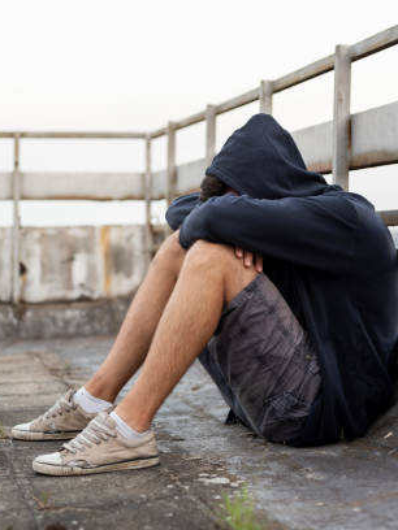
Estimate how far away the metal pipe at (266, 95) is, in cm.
427.3
